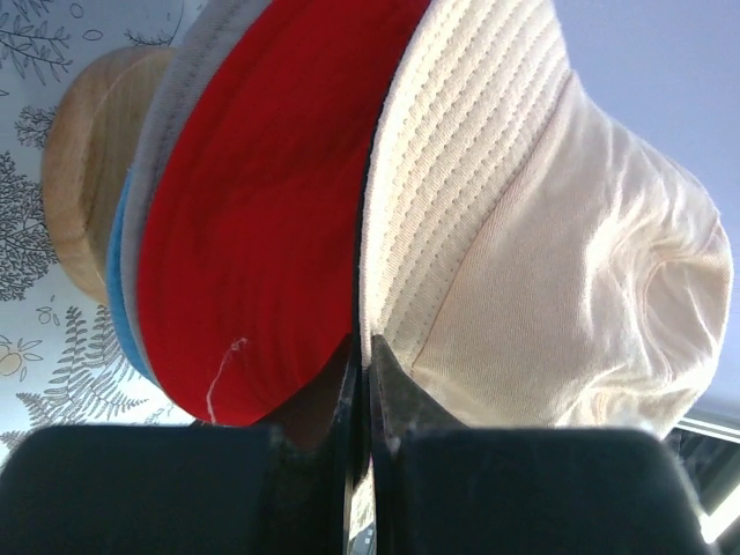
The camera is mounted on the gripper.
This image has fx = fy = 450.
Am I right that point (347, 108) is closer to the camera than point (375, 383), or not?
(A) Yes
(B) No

(B)

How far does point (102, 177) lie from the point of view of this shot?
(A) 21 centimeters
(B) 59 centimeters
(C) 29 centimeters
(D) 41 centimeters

(A)

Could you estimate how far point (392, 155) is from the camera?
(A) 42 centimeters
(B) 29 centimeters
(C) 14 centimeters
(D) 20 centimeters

(C)

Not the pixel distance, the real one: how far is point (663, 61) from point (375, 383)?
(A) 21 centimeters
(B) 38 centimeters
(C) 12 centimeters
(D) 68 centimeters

(D)

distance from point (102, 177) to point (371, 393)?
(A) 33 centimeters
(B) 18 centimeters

(B)

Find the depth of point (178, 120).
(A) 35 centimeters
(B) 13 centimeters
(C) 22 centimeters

(B)

